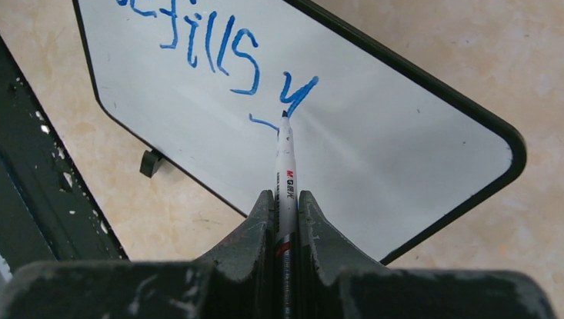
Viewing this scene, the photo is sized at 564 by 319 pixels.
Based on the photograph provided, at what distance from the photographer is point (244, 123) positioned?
231 millimetres

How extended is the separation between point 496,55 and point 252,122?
0.821ft

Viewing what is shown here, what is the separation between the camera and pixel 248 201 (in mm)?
294

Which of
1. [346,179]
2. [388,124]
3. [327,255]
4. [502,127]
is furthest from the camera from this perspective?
[346,179]

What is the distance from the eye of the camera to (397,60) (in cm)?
14.7

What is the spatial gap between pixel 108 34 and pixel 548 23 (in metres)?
0.39

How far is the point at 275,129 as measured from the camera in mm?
218

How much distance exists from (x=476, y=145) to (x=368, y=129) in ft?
0.17

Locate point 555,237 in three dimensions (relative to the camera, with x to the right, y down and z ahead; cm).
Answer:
(26.0, 7.5, 30.0)

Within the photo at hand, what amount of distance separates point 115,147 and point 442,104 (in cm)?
32.9

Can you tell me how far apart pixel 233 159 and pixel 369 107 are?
130 millimetres

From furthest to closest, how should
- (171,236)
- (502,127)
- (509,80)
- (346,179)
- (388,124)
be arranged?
(171,236) > (509,80) > (346,179) > (388,124) > (502,127)

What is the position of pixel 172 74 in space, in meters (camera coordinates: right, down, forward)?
(-0.078, -0.061, 0.240)

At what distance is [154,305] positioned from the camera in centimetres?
3.2

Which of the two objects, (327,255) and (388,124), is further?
(388,124)

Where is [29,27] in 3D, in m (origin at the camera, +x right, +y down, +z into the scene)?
(-0.276, -0.145, 0.372)

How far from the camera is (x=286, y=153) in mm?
157

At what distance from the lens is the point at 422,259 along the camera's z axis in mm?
318

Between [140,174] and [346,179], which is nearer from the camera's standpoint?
[346,179]

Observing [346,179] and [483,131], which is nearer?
[483,131]

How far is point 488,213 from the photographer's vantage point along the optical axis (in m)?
0.31

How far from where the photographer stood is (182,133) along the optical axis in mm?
283

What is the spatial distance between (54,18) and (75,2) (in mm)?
157
